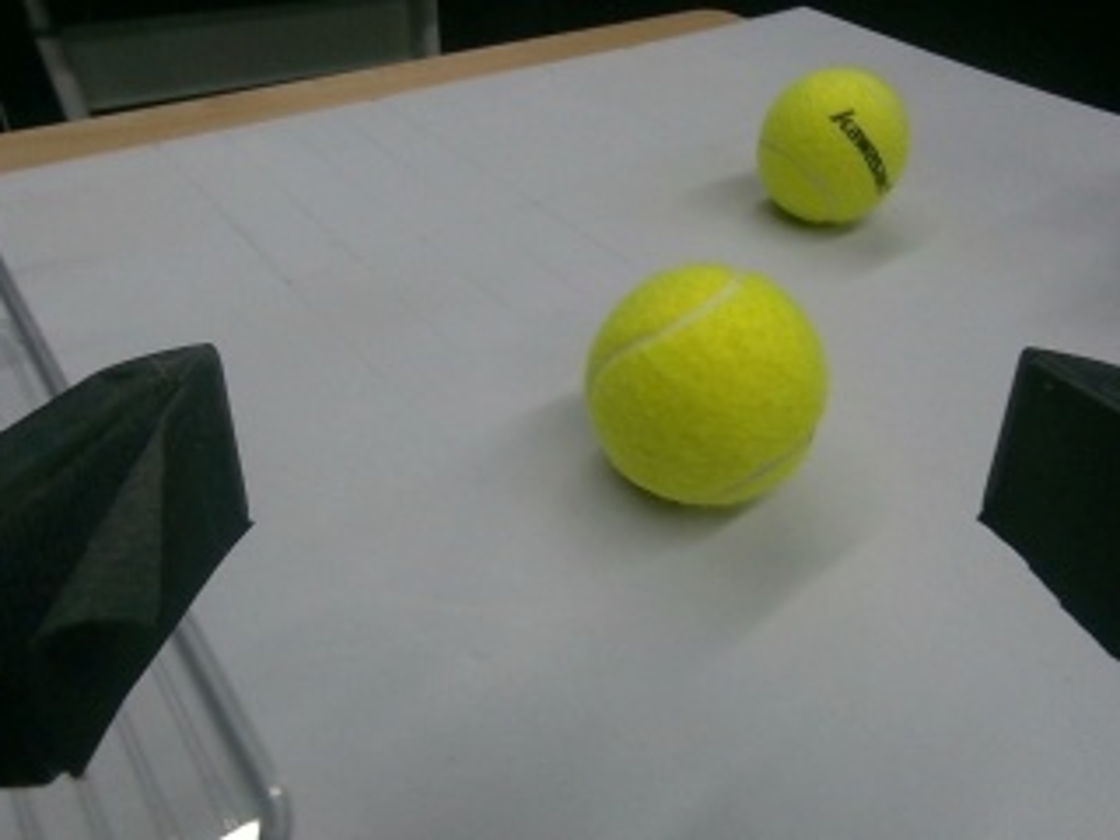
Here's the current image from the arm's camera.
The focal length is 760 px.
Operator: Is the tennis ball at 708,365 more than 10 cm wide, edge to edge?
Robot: No
